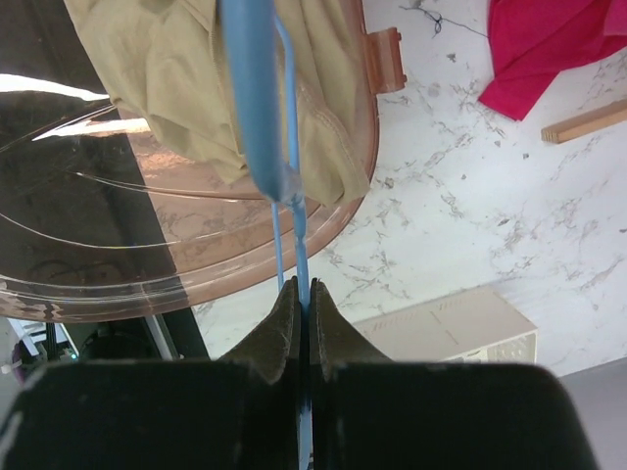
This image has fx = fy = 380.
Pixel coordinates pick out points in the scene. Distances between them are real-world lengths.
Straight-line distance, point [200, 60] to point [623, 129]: 0.448 metres.
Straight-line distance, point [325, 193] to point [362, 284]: 0.214 metres.
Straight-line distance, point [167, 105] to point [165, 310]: 0.141 metres.
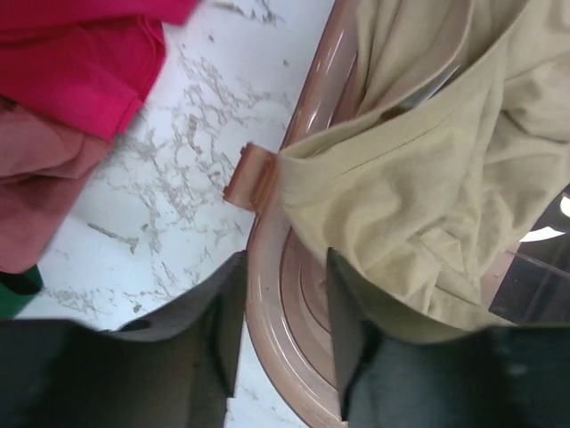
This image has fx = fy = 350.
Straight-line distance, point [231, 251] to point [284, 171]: 0.155 metres.
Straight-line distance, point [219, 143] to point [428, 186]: 0.201 metres.
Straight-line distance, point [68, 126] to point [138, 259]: 0.135 metres.
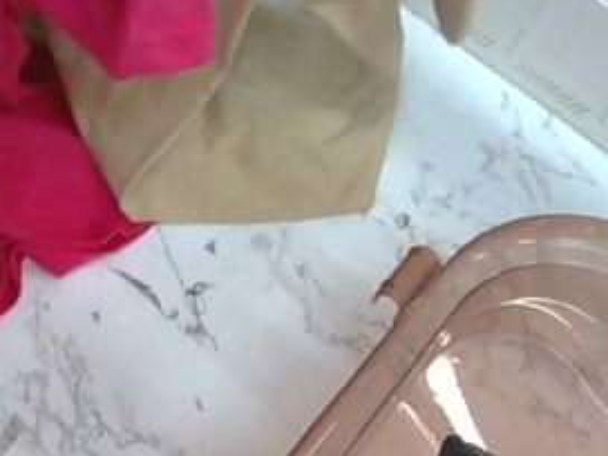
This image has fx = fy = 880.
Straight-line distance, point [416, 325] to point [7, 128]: 0.262 metres.
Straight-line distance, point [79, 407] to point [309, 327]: 0.145 metres.
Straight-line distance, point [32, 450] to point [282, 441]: 0.137 metres.
